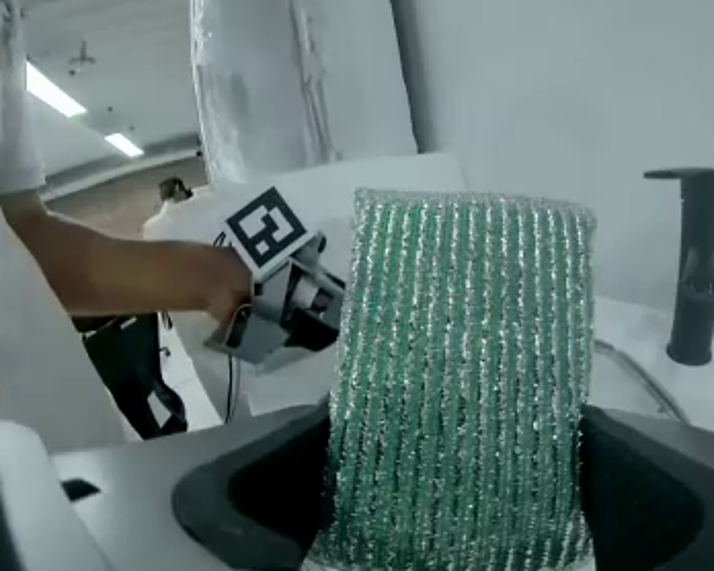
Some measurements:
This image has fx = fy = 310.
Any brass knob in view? No
How far is the sponge at column 460, row 378 from the point at column 684, row 452 (m)? If something is missing from the image, reply "missing". About 0.053 m
